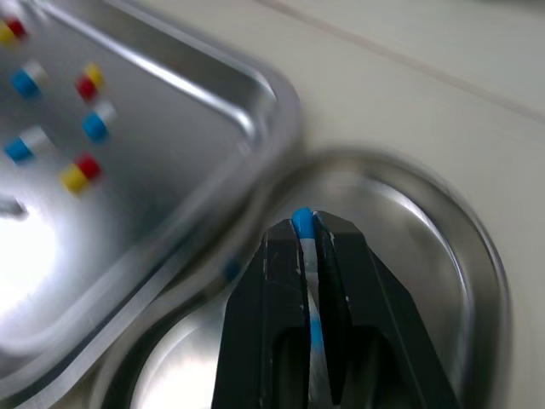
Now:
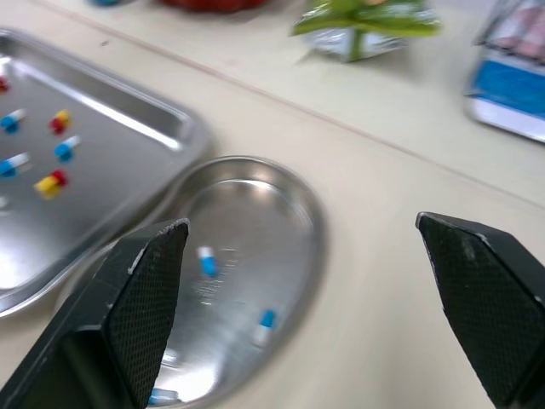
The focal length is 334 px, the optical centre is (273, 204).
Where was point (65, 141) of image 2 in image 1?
[97, 112]
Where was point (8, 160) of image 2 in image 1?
[21, 137]
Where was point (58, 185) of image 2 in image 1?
[89, 177]
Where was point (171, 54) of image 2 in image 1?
out of view
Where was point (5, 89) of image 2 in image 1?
[20, 33]
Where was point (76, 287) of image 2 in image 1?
[120, 367]
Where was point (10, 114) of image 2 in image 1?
[23, 67]
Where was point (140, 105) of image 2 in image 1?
[197, 59]
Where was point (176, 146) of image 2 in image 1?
[249, 121]
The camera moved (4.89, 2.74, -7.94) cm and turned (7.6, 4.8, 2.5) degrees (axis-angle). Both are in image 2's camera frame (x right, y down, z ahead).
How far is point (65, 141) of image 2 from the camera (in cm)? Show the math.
Same point in image 1: (97, 112)
Lens distortion: small
Without the rotation = (97, 112) rotated by (-7.6, -4.8, -2.5) degrees = (62, 163)
Parallax in y = 163 − 141 = 22 px
Pixels from centre = 163 − 204 = -41 px
Depth = (focal length × move down − pixels from centre × move ahead) ÷ parallax = (334 × 2.74 − (-41) × (-7.94)) ÷ 22 = (915.16 − 325.54) ÷ 22 = 589.62 ÷ 22 = 26.8 cm
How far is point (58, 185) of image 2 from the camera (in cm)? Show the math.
Same point in image 1: (89, 177)
Lens distortion: small
Without the rotation = (89, 177) rotated by (-7.6, -4.8, -2.5) degrees = (51, 230)
Parallax in y = 230 − 185 = 45 px
Pixels from centre = 230 − 204 = 26 px
Depth = (focal length × move down − pixels from centre × move ahead) ÷ parallax = (334 × 2.74 − 26 × (-7.94)) ÷ 45 = (915.16 − (-206.44)) ÷ 45 = 1121.6 ÷ 45 = 24.9 cm
